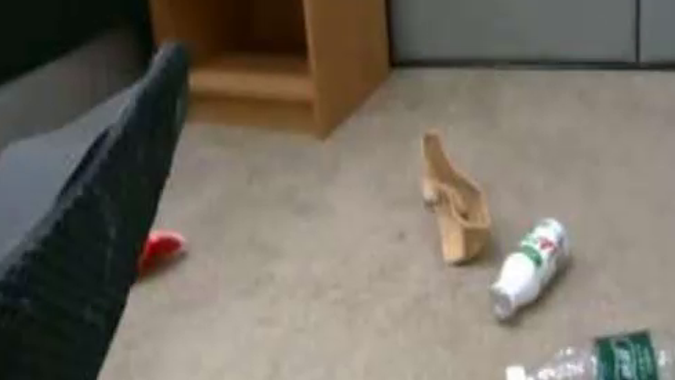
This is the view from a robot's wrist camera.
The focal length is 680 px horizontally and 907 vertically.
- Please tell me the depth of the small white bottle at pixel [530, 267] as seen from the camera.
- Looks like 77.7 centimeters.
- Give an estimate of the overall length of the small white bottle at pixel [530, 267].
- I'd guess 13.1 centimeters.
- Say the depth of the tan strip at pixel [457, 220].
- 90.0 centimeters, roughly.
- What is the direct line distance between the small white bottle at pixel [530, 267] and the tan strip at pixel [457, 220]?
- Roughly 14.8 centimeters in a straight line.
